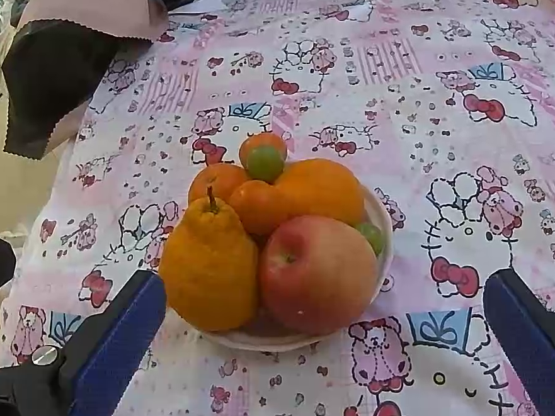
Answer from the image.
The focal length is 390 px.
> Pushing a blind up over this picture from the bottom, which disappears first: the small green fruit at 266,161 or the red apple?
the red apple
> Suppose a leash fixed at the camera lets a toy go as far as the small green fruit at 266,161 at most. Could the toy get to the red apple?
yes
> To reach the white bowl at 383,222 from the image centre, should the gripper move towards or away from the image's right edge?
towards
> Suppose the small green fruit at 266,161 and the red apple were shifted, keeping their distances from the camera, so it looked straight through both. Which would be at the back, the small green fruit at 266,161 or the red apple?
the small green fruit
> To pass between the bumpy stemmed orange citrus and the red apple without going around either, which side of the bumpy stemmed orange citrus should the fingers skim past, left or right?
right
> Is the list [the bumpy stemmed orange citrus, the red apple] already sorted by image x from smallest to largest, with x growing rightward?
yes
